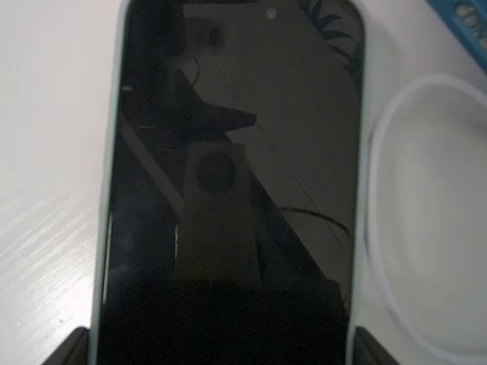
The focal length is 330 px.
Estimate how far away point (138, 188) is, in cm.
9.0
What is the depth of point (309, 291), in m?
0.09
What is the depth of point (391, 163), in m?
0.14
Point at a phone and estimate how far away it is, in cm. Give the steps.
Position in the image: (220, 337)
Edge pixels: (101, 213), (356, 223)
Apparent size = √((356 − 101)² + (223 − 213)²) = 255 px
Actual size ≈ 7.0 cm
Distance = focal length × actual size ÷ apparent size = 330 × 7.0 ÷ 255 = 9.1 cm
